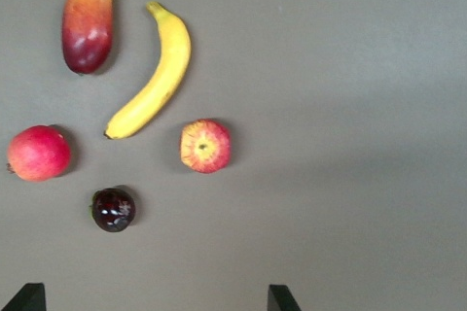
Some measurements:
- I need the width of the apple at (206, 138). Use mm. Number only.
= 62
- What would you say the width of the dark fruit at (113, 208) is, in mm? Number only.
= 57
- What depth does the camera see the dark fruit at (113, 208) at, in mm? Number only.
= 503
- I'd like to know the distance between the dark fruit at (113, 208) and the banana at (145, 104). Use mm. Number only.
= 144
